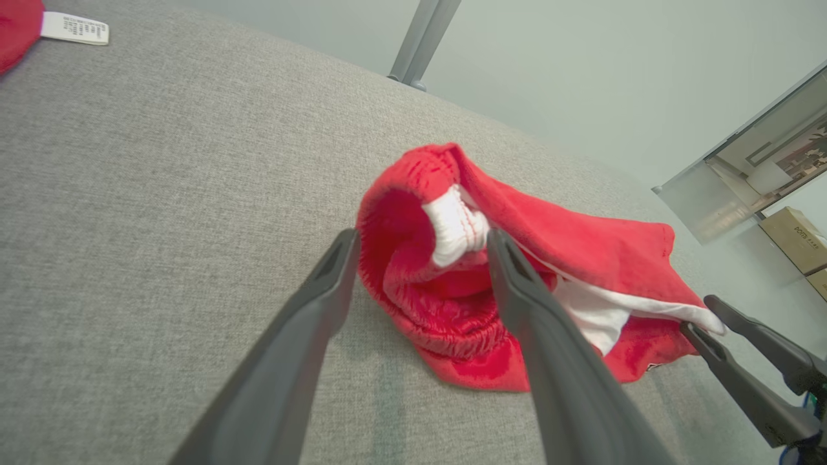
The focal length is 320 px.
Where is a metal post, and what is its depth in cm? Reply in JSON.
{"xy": [424, 39], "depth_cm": 60.2}
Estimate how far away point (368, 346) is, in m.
0.14
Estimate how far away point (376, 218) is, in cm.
11.6
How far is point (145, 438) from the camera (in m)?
0.09
